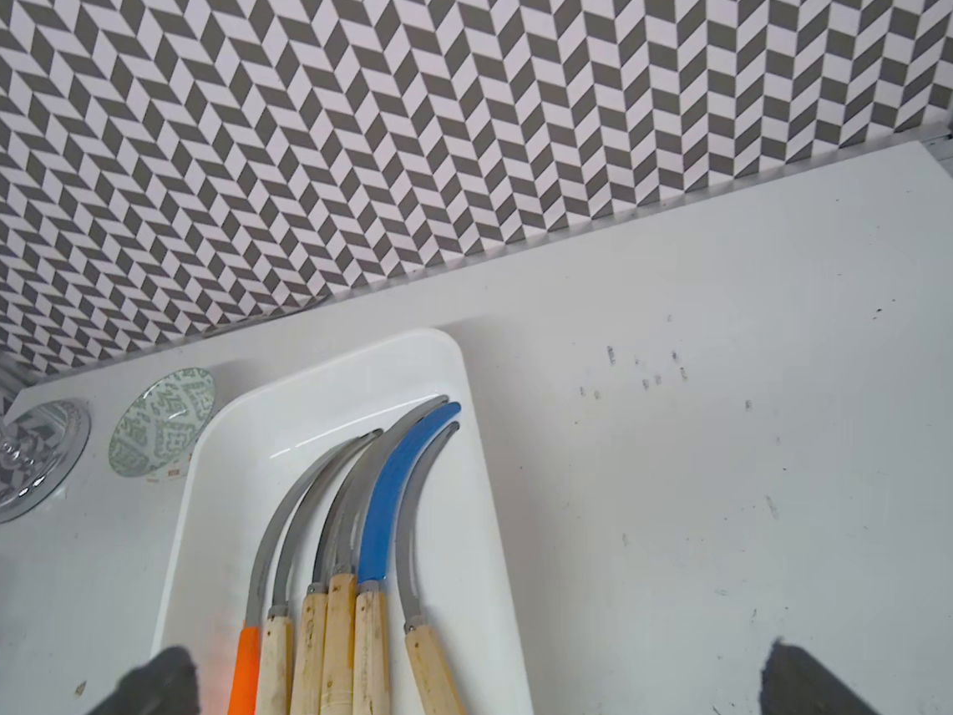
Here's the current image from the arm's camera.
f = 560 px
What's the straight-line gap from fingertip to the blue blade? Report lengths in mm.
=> 385 mm
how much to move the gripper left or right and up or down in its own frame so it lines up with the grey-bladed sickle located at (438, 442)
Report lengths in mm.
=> left by 7 mm, down by 194 mm
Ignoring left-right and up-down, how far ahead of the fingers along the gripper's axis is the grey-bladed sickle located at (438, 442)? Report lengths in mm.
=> 338 mm
